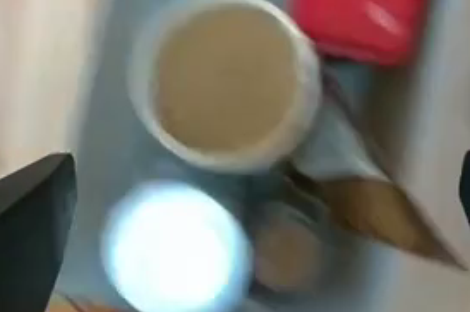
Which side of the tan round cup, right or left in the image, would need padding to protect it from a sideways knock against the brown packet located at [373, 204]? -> right
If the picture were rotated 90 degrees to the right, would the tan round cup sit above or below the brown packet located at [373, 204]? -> above
